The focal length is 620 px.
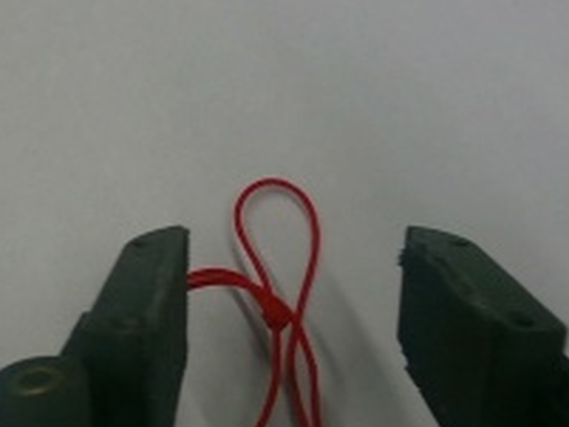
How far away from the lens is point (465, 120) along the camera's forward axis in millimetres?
141

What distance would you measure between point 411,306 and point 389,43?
78 mm

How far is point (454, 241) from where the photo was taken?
94 millimetres

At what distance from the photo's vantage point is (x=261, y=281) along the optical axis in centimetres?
12.4

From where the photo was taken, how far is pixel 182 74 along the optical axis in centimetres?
14.5

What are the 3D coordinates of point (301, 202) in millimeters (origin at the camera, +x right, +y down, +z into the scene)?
(3, -2, 132)

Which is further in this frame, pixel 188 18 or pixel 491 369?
pixel 188 18

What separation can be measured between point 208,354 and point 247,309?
12mm

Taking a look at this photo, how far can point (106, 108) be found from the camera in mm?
141

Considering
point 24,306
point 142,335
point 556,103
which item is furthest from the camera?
point 556,103

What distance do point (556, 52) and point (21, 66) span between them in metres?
0.126

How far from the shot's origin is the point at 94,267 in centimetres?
12.5

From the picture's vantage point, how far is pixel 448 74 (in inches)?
5.75

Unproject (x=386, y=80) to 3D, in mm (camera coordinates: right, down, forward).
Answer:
(23, -30, 145)

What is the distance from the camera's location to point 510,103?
0.471 ft

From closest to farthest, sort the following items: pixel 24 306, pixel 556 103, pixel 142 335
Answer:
pixel 142 335 < pixel 24 306 < pixel 556 103

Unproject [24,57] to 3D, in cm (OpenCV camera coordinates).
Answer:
(-6.3, -3.8, 14.6)

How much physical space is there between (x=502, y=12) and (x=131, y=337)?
12.7 centimetres

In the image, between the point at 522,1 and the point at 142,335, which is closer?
the point at 142,335

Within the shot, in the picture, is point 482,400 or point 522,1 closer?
point 482,400

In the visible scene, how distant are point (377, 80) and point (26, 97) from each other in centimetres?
8.2

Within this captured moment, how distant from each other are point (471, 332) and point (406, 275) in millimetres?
21

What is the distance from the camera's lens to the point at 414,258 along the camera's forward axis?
0.093m
